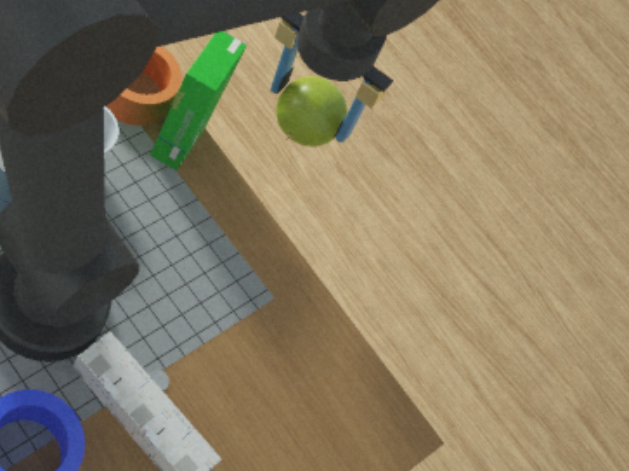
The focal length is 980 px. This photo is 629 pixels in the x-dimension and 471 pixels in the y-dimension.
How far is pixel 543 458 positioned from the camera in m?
2.354

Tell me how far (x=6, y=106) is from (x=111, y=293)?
0.469m

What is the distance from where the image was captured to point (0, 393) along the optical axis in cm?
100.2

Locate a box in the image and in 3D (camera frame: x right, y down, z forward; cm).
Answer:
(146,412), at (-17.6, 18.6, 101.9)

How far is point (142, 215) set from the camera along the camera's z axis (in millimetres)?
1174

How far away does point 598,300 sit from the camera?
8.710ft

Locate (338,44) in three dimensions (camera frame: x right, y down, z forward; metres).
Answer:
(0.022, -0.180, 0.931)

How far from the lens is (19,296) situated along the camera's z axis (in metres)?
1.003

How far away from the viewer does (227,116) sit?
8.162ft

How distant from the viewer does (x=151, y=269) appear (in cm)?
114.3

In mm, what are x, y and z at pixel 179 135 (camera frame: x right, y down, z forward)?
(-163, -120, 1169)

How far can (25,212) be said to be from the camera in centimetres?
78.4
